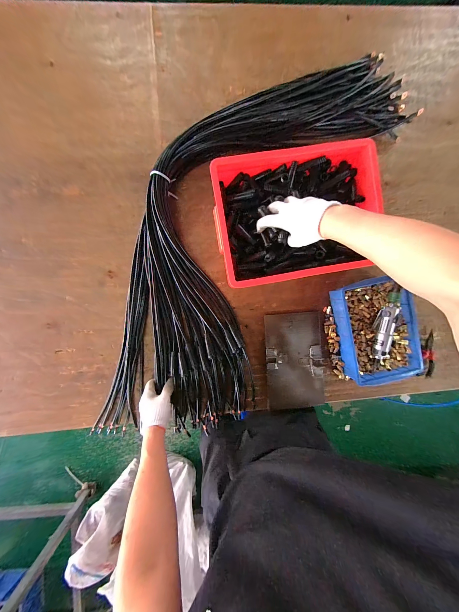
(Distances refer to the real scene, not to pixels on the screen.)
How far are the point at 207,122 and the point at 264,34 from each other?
326 mm

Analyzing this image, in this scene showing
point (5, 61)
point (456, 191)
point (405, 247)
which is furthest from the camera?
point (456, 191)

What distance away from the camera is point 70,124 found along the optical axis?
57.1 cm

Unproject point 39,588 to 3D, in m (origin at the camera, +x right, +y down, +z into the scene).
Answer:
(-1.259, 1.869, 1.383)

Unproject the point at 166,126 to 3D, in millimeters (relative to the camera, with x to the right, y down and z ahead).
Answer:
(-182, -518, 603)

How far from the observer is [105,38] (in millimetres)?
570

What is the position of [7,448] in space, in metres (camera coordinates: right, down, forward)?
(-1.504, 0.967, 1.418)

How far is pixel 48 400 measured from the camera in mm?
657

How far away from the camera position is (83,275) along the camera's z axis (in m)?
0.620

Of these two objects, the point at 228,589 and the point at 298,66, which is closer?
the point at 228,589

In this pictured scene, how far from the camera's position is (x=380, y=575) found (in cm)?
17.1

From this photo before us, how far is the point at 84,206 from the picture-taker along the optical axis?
24.42 inches

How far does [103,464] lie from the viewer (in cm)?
143.8

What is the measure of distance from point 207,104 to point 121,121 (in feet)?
0.826

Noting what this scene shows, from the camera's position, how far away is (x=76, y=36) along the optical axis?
1.838 feet

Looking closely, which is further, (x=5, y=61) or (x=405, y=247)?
(x=5, y=61)

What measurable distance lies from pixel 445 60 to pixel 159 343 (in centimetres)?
124.2

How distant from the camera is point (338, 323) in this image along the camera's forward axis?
636 millimetres

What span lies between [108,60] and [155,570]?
44.40 inches

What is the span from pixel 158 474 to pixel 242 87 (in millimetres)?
1026

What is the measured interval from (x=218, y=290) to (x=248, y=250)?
0.162 m

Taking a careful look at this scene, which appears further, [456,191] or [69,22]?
[456,191]

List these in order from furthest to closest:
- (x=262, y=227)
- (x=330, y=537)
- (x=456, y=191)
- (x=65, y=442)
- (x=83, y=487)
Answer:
(x=65, y=442)
(x=83, y=487)
(x=456, y=191)
(x=262, y=227)
(x=330, y=537)
